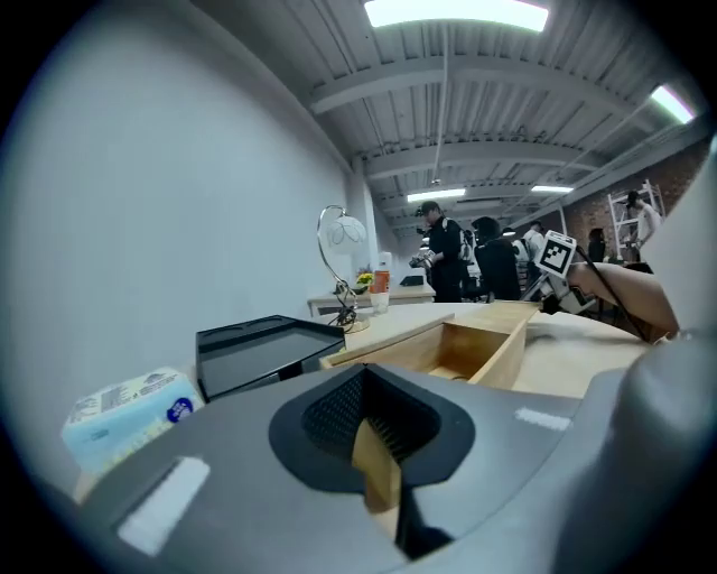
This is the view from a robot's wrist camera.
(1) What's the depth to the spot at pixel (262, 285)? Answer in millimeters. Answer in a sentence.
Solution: The z-distance from the camera to the spot at pixel (262, 285) is 1073 mm.
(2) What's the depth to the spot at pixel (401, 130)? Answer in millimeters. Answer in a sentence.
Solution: The z-distance from the camera to the spot at pixel (401, 130) is 2244 mm.
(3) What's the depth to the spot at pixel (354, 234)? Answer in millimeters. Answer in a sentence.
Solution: The z-distance from the camera to the spot at pixel (354, 234) is 541 mm.
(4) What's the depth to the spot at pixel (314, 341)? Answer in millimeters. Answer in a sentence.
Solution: The z-distance from the camera to the spot at pixel (314, 341) is 283 mm.
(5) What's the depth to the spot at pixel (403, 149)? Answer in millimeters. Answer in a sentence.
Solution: The z-distance from the camera to the spot at pixel (403, 149) is 2712 mm.
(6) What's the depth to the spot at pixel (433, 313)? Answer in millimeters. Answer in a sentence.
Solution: The z-distance from the camera to the spot at pixel (433, 313) is 578 mm.
